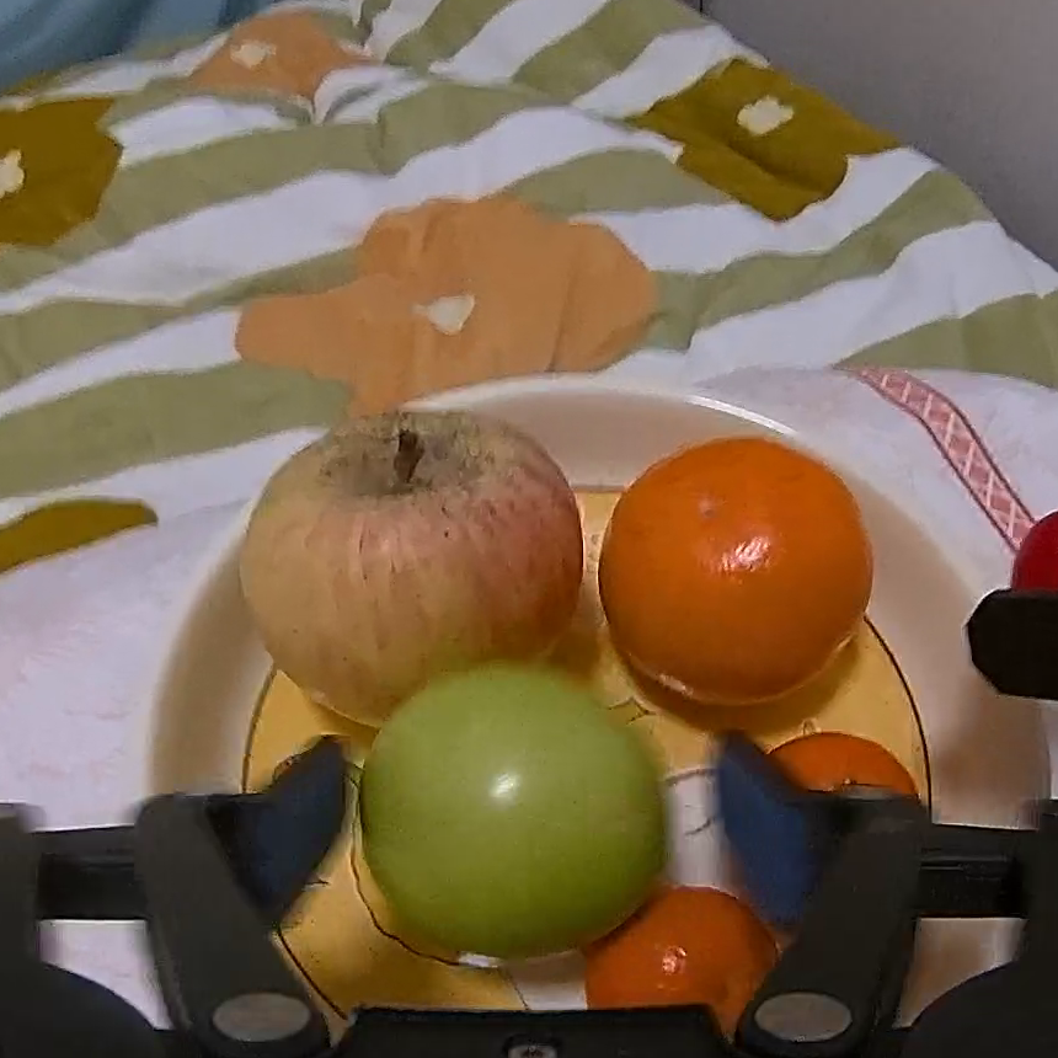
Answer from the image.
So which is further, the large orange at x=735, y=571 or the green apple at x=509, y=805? the large orange
